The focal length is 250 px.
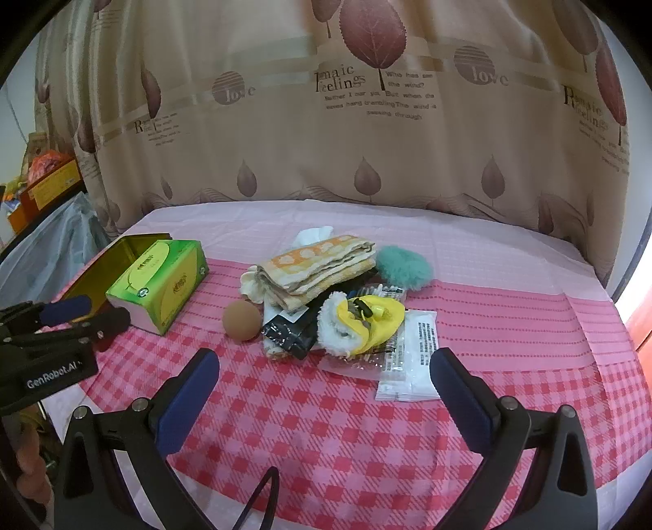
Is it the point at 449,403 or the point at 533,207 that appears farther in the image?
the point at 533,207

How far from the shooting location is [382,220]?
437 millimetres

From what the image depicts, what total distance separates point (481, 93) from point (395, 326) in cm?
41.8

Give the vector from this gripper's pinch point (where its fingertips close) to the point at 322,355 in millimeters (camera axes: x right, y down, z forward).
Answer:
(-4, 42, 109)

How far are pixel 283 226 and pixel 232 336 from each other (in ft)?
0.84

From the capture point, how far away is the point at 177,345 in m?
0.25

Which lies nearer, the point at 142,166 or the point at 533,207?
the point at 533,207

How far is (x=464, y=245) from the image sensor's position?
368 mm

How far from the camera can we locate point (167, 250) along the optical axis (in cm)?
30.0

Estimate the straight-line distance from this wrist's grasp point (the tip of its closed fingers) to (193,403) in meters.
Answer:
0.07

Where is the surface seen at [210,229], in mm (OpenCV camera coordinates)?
(-236, -97, 477)

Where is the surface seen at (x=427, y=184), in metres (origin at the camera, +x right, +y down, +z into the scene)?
(0.185, -0.164, 0.404)

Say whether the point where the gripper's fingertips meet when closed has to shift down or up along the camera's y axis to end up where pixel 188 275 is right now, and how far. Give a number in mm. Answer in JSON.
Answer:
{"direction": "up", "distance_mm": 37}

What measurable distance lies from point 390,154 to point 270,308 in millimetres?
317

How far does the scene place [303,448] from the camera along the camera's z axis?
16.7cm

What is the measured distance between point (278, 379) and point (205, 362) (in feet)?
0.47

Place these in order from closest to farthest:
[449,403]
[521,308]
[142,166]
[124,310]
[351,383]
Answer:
[449,403] < [124,310] < [351,383] < [521,308] < [142,166]

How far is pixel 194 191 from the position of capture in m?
0.58

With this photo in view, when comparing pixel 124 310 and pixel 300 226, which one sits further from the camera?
pixel 300 226

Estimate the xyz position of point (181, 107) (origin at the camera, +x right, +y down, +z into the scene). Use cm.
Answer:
(-32.6, -38.3, 40.4)

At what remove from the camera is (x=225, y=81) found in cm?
37.1

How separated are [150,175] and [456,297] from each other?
0.82 m

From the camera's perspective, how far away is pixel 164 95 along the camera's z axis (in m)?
0.38

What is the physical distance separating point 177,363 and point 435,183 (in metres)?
0.47

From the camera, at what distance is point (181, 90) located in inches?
14.75

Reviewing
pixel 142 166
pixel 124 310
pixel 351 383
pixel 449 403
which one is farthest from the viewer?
pixel 142 166

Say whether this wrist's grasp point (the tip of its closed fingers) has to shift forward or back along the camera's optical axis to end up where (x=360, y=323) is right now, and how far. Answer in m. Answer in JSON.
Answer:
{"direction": "forward", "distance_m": 0.076}
